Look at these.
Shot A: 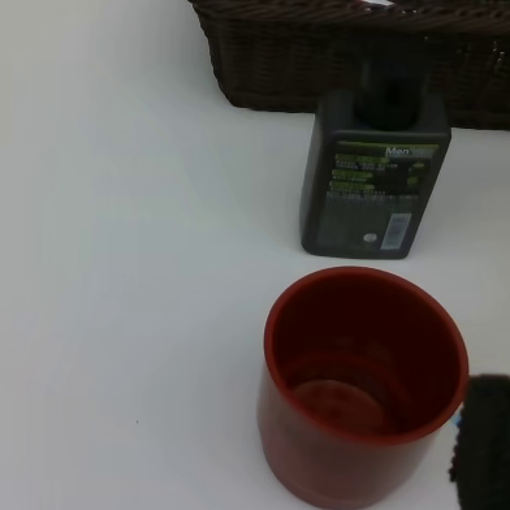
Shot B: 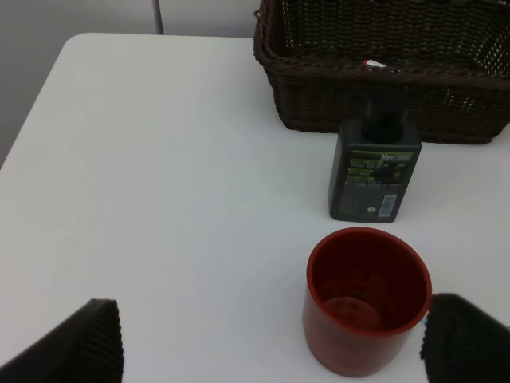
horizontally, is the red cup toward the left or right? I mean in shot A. Right
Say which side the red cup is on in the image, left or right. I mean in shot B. Right
